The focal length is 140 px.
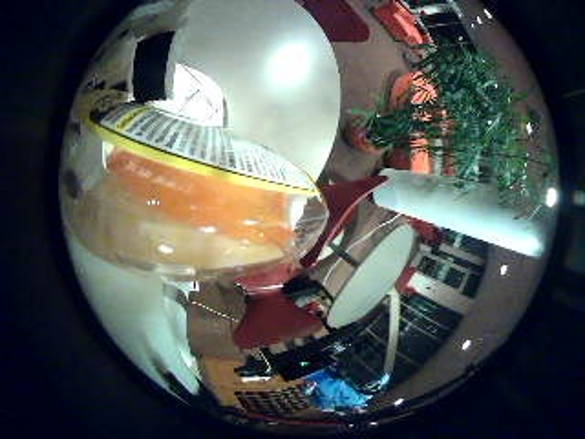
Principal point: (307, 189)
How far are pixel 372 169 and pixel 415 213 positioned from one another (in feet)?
2.375

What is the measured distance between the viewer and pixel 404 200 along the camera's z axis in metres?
1.279

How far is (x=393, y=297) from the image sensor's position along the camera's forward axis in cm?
268.9

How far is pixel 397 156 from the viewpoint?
69.15 inches

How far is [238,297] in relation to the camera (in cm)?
112.3

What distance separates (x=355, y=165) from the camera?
1472mm

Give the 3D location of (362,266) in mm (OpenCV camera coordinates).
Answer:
(271, 434, 635)

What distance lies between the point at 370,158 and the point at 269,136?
4.983 feet

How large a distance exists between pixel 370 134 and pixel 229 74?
1003mm

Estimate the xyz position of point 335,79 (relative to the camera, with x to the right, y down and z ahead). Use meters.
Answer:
(0.074, -0.317, 0.360)

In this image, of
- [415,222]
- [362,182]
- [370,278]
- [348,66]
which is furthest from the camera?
[415,222]

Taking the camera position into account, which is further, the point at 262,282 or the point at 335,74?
the point at 262,282

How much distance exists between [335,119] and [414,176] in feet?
4.417

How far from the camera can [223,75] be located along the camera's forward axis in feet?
0.745

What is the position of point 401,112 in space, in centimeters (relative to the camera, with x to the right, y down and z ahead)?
(63.0, -49.5, 79.7)

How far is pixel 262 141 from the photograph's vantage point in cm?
29.8

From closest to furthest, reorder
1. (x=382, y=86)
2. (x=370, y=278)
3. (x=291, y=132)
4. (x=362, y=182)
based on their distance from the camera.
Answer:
(x=291, y=132) < (x=362, y=182) < (x=370, y=278) < (x=382, y=86)

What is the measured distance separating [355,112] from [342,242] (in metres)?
1.426

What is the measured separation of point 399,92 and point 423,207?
1.584 m

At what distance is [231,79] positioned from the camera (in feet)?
0.780

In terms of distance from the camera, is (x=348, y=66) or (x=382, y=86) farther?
(x=382, y=86)

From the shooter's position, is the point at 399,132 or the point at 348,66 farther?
the point at 348,66

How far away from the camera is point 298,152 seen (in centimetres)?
34.4
